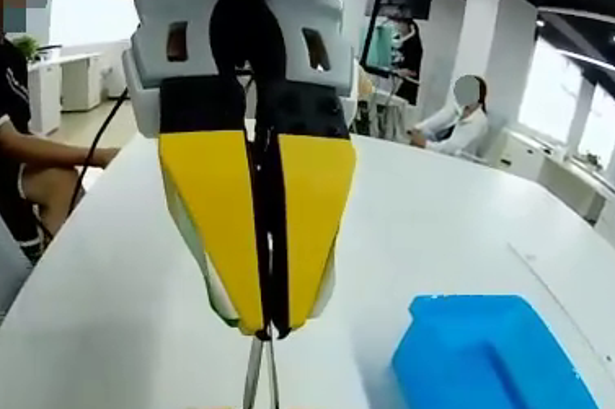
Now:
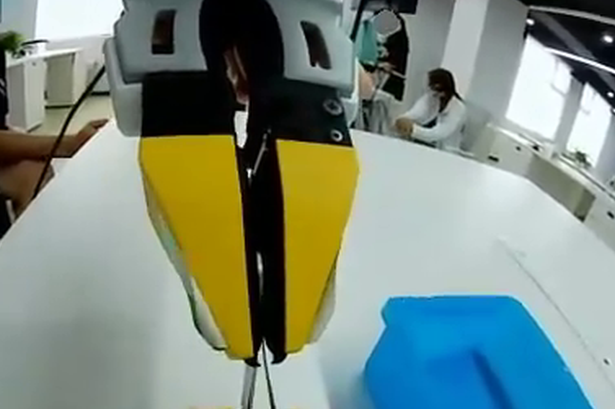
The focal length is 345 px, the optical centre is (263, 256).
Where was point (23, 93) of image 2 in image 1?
[39, 98]
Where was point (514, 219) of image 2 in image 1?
[525, 224]
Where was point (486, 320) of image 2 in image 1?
[497, 317]
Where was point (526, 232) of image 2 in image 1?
[535, 237]
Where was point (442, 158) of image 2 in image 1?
[454, 164]
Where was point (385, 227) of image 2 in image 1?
[406, 233]
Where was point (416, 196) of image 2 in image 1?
[433, 203]
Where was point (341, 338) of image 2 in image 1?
[372, 332]
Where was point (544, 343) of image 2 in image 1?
[547, 336]
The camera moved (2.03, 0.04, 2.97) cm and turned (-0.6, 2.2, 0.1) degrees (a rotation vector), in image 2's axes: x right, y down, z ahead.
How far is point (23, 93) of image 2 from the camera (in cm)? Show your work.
In image 1: (39, 98)
Lens distortion: too large to triangulate
Depth by eye: about 231.8 cm
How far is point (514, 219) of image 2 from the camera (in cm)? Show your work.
In image 1: (525, 224)
Lens distortion: too large to triangulate
Depth by eye: about 48.8 cm
